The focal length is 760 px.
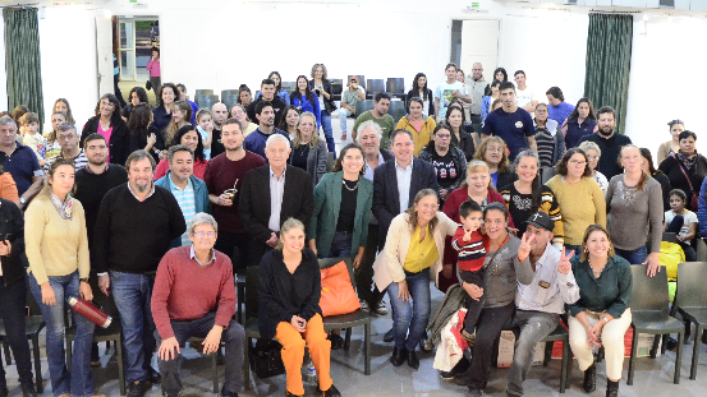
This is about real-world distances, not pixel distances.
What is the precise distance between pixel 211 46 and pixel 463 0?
208 inches

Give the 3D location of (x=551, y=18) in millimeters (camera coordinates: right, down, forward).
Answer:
(3406, -3102, 13080)

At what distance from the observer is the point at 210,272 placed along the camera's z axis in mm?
4644

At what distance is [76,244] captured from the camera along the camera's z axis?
15.1 ft

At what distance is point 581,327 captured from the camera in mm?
4953

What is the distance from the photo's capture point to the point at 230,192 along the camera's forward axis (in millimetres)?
5495

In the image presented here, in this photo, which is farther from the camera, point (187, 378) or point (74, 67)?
point (74, 67)

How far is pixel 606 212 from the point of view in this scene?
5611 mm

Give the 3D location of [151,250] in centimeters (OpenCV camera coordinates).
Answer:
(-126, 32, 473)

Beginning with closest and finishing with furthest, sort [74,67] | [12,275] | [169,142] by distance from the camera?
[12,275]
[169,142]
[74,67]

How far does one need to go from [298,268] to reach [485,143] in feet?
6.74

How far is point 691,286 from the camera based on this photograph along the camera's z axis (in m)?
5.39

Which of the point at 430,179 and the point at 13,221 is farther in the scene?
the point at 430,179

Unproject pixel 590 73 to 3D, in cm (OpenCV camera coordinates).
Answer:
(353, -187, 1140)

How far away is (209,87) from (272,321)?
37.6ft

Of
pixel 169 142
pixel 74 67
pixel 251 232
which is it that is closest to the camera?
pixel 251 232

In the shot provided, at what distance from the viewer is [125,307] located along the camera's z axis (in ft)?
15.5

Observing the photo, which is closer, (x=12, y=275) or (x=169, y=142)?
(x=12, y=275)

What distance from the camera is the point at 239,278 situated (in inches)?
216

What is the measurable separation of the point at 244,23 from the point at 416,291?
1114cm

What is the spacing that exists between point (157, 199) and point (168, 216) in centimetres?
12

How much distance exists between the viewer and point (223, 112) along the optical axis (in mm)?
7229

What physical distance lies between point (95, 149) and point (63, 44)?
314 inches
